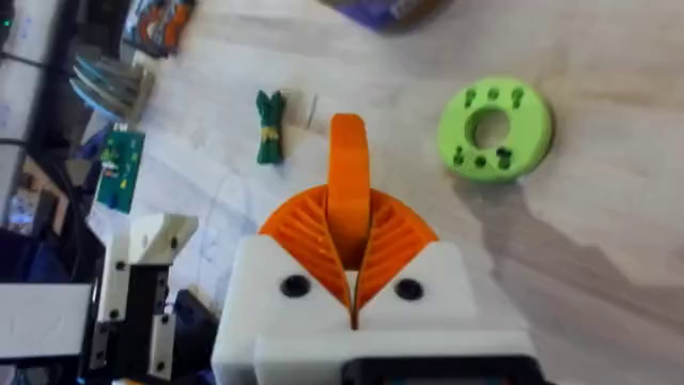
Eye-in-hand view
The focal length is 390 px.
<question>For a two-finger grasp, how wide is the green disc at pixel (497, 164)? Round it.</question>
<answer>0.09 meters.</answer>
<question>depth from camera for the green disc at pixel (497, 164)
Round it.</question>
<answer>0.31 meters.</answer>
